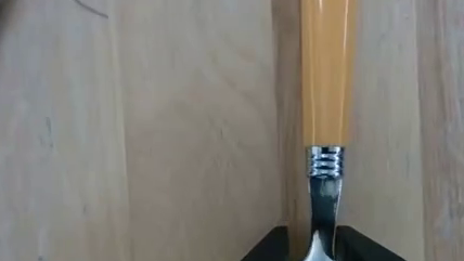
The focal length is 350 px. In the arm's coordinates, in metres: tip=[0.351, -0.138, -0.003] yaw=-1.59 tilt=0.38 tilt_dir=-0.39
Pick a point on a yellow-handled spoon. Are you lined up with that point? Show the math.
Yellow-handled spoon: at (327, 77)
Where the gripper would land: (308, 238)
Error right in the image ≈ 0.003 m
Error up in the image ≈ 0.048 m
Image right, in the arm's axes = (cos(yaw), sin(yaw)) = (cos(-1.59), sin(-1.59)) = (-0.019, -1.000)
Image up, in the arm's axes = (-sin(yaw), cos(yaw)) = (1.000, -0.019)
Move = error right × image right + error up × image up = 0.003 × (-0.019, -1.000) + 0.048 × (1.000, -0.019) = (0.048, -0.004) m
Goal = tip + move = (0.351, -0.138) + (0.048, -0.004) = (0.399, -0.142) m
Length of the move = √(0.048² + (-0.004)²) = 0.048 m
Lined up (within 0.02 m)? 0.048 ≥ 0.02, so no
